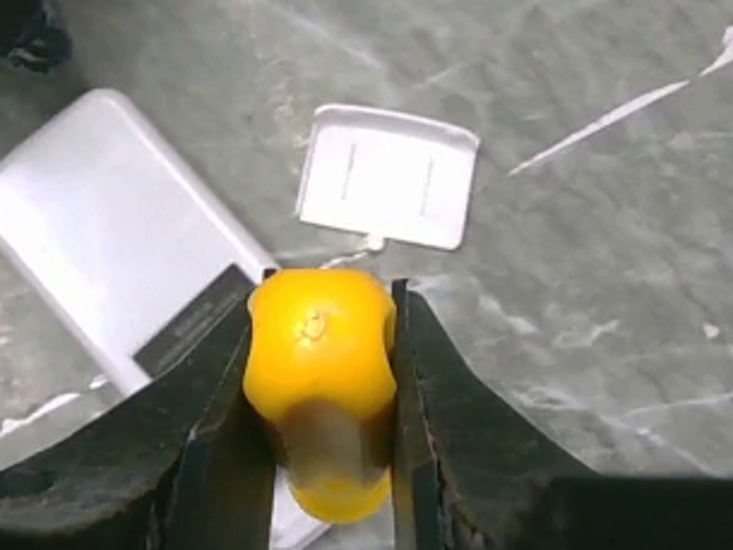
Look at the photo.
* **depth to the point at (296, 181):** 28 centimetres
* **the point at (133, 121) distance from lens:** 26 centimetres
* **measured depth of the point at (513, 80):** 28 centimetres
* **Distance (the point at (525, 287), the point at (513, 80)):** 6 centimetres
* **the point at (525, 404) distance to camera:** 27 centimetres
